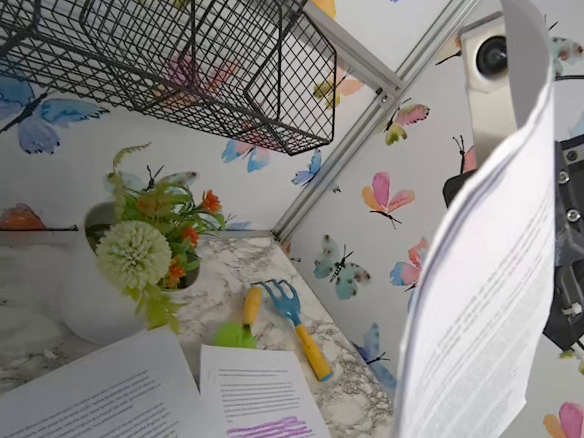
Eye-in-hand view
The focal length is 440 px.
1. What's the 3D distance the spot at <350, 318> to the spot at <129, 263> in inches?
Roughly 24.3 inches.
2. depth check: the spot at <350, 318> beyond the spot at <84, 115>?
Yep.
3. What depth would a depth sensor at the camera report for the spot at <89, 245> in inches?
Roughly 18.7 inches.
